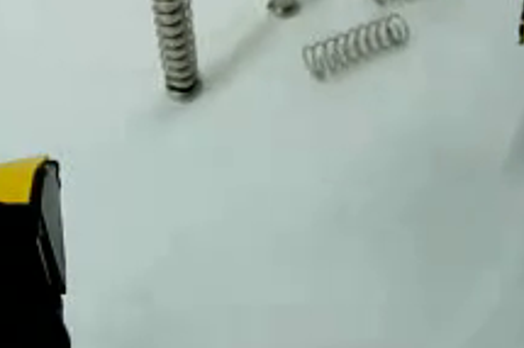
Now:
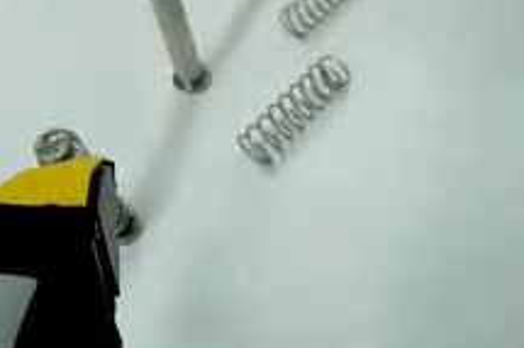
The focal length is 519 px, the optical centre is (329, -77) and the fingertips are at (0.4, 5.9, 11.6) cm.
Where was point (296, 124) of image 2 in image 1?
[353, 56]
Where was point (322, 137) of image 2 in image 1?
[373, 73]
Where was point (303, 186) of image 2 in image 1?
[346, 104]
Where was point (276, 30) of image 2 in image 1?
out of view
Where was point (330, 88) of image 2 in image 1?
[390, 41]
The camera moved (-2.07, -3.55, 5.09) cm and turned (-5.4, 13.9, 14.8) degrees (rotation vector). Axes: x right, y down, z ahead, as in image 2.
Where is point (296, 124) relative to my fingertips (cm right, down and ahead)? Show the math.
Match in image 1: (353, 56)
Lens distortion: large, but it has little effect on this depth
Without the rotation = (353, 56) rotated by (5.4, -13.9, -14.8) degrees = (255, 12)
Parallax in y = 12 - 124 = -112 px
Pixels from centre = 12 - (-77) = 89 px
Depth = (focal length * move down - pixels from centre * move ahead) / parallax = (519 * (-3.55) - 89 * 5.09) / (-112) = (-1842.45 - 453.01) / (-112) = -2295.46 / (-112) = 20.5 cm
Right of the camera: about -1.4 cm
Down from the camera: about 8.4 cm
Offset = (right, down, depth) - fingertips = (-1.4, 8.4, 20.5) - (0.4, 5.9, 11.6) = (-1.8, 2.5, 8.9) cm
Between the fingers? no
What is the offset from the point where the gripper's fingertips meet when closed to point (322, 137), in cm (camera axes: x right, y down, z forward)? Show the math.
Match in image 1: (373, 73)
Lens distortion: too large to triangulate
Depth by eye: about 19.0 cm
Right of the camera: about -0.3 cm
Down from the camera: about 8.4 cm
Offset = (right, down, depth) - fingertips = (-0.3, 8.4, 19.0) - (0.4, 5.9, 11.6) = (-0.7, 2.5, 7.4) cm
Between the fingers? no
